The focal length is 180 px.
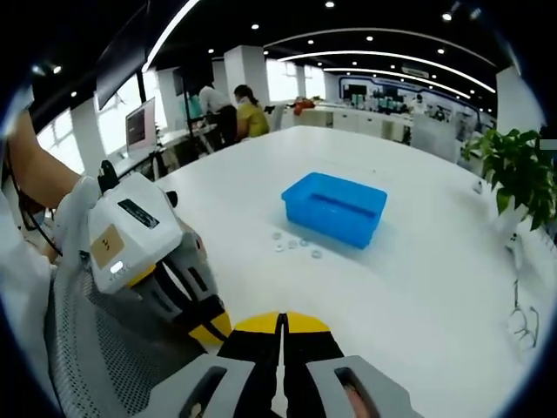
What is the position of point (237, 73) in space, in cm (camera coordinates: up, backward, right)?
(323.1, -295.2, -95.3)

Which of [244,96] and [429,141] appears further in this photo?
[244,96]

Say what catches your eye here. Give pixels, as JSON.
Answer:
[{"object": "leafy green plant", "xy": [513, 170]}]

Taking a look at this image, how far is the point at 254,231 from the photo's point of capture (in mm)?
328

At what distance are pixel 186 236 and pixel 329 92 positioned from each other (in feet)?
22.15

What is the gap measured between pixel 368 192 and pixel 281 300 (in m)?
0.25

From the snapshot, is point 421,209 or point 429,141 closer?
point 421,209

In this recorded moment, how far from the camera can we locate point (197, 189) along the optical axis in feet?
1.61

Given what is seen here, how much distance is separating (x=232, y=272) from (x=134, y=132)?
91.4 cm

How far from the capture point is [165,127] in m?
3.33

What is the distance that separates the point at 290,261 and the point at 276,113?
1959 mm

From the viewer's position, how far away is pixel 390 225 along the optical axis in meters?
0.31

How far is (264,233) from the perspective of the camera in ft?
1.05

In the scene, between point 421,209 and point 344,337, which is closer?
point 344,337

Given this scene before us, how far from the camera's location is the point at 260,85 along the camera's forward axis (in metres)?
3.45

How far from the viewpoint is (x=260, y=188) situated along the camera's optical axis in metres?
0.45

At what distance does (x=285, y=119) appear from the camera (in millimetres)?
2945

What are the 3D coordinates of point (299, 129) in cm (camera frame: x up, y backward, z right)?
(58.2, -104.8, 11.8)
